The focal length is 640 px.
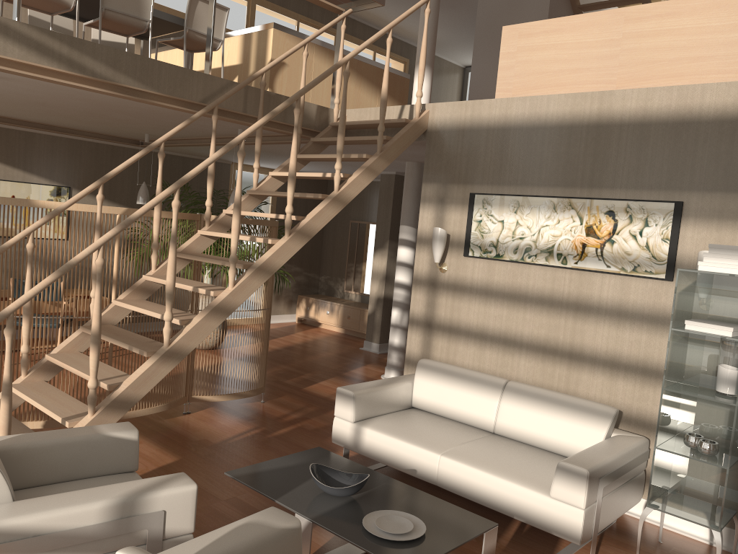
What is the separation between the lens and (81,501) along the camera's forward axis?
7.65 feet

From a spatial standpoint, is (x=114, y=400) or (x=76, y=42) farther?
(x=76, y=42)

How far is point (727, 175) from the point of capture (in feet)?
12.3

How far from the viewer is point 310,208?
10458 millimetres

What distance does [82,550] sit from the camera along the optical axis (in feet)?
7.60

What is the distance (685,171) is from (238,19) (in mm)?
7005

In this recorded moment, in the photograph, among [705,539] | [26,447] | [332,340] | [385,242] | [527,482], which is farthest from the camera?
[332,340]

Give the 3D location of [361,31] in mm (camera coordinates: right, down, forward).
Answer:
(-128, -4161, 10837)

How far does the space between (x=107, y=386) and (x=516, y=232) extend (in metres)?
2.89

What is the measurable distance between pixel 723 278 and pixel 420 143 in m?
2.65

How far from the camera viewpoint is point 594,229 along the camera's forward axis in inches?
167

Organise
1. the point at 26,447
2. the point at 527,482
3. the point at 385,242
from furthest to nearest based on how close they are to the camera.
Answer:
1. the point at 385,242
2. the point at 527,482
3. the point at 26,447

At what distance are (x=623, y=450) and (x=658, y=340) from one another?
831mm

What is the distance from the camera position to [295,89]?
6779 mm

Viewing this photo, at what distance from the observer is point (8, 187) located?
7078 mm

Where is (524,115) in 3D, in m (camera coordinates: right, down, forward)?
(1.12, -1.17, 4.61)

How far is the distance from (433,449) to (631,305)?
158 centimetres

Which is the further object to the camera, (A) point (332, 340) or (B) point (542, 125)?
(A) point (332, 340)

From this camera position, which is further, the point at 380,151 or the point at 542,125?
the point at 380,151

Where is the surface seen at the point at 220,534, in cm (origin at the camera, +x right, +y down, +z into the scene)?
(-51, 88, 219)

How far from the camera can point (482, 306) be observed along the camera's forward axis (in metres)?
4.84

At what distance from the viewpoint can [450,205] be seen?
5034mm

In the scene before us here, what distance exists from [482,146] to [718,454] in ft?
8.59
